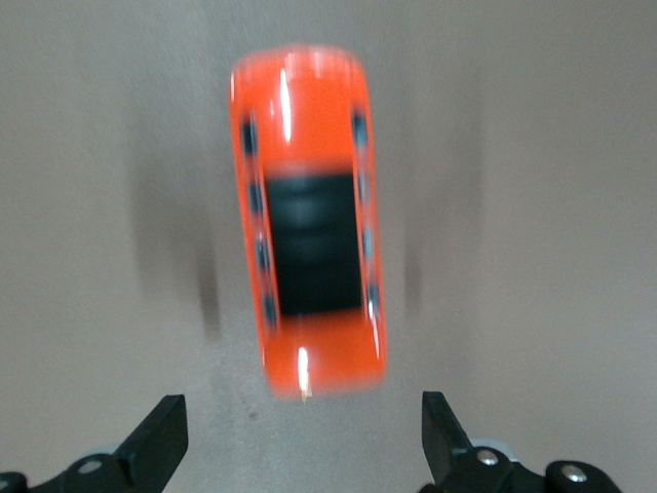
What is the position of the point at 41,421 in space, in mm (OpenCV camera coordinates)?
(-133, 78, 181)

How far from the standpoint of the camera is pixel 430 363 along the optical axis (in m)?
0.197

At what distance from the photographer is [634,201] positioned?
0.637 ft

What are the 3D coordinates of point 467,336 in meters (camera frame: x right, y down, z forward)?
(0.067, 0.042, 0.197)

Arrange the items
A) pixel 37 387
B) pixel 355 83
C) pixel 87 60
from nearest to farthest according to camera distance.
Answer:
pixel 355 83 → pixel 87 60 → pixel 37 387

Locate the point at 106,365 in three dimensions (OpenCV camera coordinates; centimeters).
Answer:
(-10.3, 5.2, 17.9)

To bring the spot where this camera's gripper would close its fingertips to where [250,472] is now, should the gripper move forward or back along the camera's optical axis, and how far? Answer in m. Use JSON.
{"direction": "forward", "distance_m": 0.032}

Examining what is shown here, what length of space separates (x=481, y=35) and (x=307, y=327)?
14.6 centimetres

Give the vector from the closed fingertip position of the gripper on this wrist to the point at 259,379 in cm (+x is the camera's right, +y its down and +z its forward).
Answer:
(-2.4, -0.1, 2.4)

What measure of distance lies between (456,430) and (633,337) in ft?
0.493

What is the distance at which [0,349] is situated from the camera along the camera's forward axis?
173 mm

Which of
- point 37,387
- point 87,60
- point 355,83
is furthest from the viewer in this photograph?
point 37,387

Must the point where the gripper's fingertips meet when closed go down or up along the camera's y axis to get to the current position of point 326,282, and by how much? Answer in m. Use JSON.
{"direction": "up", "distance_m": 0.051}

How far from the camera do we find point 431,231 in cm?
18.5

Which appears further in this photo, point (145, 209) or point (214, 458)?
point (214, 458)

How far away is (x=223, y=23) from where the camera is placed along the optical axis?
0.161 m

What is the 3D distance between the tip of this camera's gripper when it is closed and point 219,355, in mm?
49

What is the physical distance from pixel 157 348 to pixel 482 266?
157mm

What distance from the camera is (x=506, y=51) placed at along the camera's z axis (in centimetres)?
17.5

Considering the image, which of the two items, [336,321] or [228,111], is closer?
[336,321]

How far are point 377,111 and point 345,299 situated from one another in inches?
3.43

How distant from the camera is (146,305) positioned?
0.177 m

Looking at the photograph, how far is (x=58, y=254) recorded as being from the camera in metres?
0.169

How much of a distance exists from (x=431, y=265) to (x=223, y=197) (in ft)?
0.329

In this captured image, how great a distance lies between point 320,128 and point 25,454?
0.653ft

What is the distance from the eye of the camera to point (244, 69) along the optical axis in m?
0.164

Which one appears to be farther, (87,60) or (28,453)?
(28,453)
